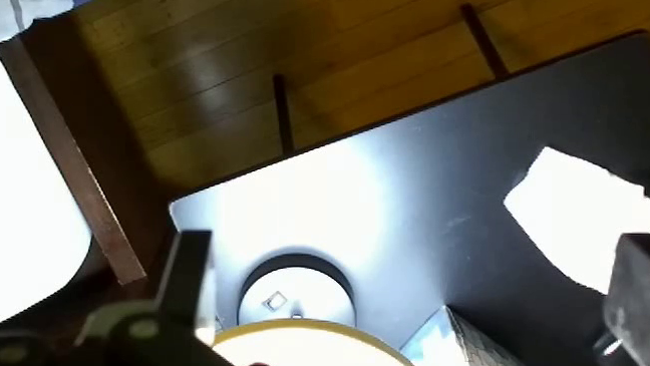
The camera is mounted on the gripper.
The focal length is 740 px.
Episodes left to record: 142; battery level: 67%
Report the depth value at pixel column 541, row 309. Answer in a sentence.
I'd estimate 78.4 cm.
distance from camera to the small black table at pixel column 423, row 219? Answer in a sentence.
That's 74.0 cm.
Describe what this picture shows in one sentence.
A dark table standing on a wooden floor is seen from above, with a round lamp-like object, a boxy item and a bright white item on it.
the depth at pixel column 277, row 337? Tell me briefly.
50.1 cm from the camera.
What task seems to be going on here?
Unclear; perhaps handling items on a table
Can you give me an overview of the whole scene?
The camera looks down at a dark tabletop with a bright patch of light on it, and thin dark legs show against the wooden floor behind. A round white object with a dark rim, a boxy item and an overexposed white item are on the table. Dark gripper parts show at the bottom corners, and a bright white surface with a brown wooden edge is on the left.
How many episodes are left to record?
There are 142 episodes left to record.
